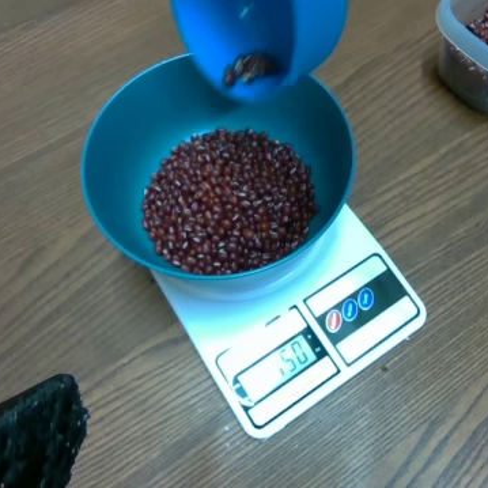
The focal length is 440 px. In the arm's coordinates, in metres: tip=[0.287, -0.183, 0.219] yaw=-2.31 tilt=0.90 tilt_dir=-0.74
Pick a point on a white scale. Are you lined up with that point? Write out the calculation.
White scale: at (290, 326)
Going straight down, the gripper lands at: (292, 437)
Offset right in the picture ≈ -0.003 m
Offset up in the picture ≈ 0.070 m
Picture right, in the arm's axes = (cos(yaw), sin(yaw)) = (cos(-2.31), sin(-2.31)) = (-0.674, -0.739)
Picture up, in the arm's axes = (-sin(yaw), cos(yaw)) = (0.739, -0.674)
Move = offset right × picture right + offset up × picture up = -0.003 × (-0.674, -0.739) + 0.070 × (0.739, -0.674) = (0.054, -0.045) m
Goal = tip + move = (0.287, -0.183) + (0.054, -0.045) = (0.341, -0.228) m
Distance to move = √(0.054² + (-0.045)²) = 0.070 m
Lined up (within 0.02 m)? 0.070 ≥ 0.02, so no
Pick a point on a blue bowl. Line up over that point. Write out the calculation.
Blue bowl: at (305, 19)
Going straight down, the gripper lands at: (292, 437)
Offset right in the picture ≈ 0.002 m
Offset up in the picture ≈ 0.160 m
Picture right, in the arm's axes = (cos(yaw), sin(yaw)) = (cos(-2.31), sin(-2.31)) = (-0.674, -0.739)
Picture up, in the arm's axes = (-sin(yaw), cos(yaw)) = (0.739, -0.674)
Move = offset right × picture right + offset up × picture up = 0.002 × (-0.674, -0.739) + 0.160 × (0.739, -0.674) = (0.117, -0.109) m
Goal = tip + move = (0.287, -0.183) + (0.117, -0.109) = (0.404, -0.292) m
Distance to move = √(0.117² + (-0.109)²) = 0.160 m
Lined up before moving (within 0.02 m)? 0.160 ≥ 0.02, so no
